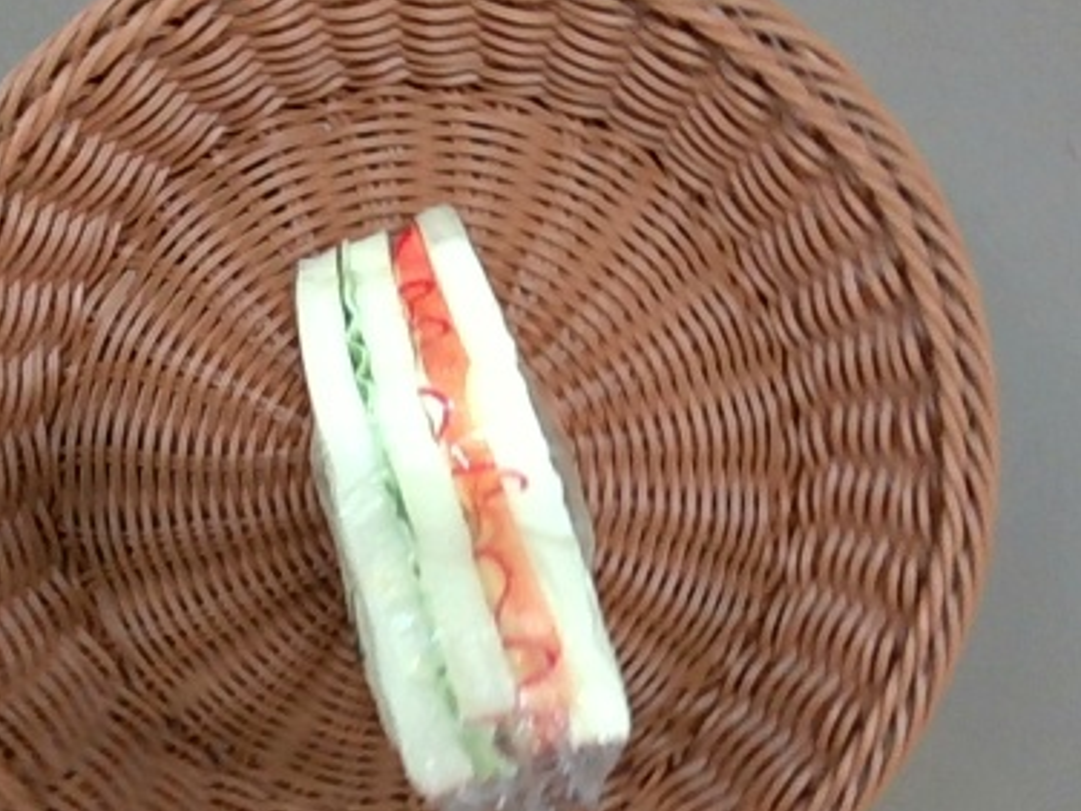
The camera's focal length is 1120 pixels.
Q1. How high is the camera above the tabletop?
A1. The lens's height over the tabletop is 33.5 cm.

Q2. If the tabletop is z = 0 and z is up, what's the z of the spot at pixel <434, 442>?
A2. Measured up from the tabletop, the spot at pixel <434, 442> is at 8.2 cm.

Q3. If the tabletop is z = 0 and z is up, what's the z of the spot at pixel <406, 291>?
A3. The spot at pixel <406, 291> is 5.1 cm above the tabletop.

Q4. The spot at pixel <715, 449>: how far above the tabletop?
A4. Relative to the tabletop, the height of the spot at pixel <715, 449> is 1.7 cm.

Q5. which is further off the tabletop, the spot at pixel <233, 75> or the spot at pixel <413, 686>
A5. Of the spot at pixel <233, 75> and the spot at pixel <413, 686>, the spot at pixel <413, 686> is higher.

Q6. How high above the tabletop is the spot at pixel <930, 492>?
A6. Relative to the tabletop, the height of the spot at pixel <930, 492> is 5.2 cm.

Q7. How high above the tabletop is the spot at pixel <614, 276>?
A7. The spot at pixel <614, 276> is 1.7 cm above the tabletop.

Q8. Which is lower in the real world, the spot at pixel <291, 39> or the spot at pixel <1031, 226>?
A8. The one that's lower is the spot at pixel <1031, 226>.

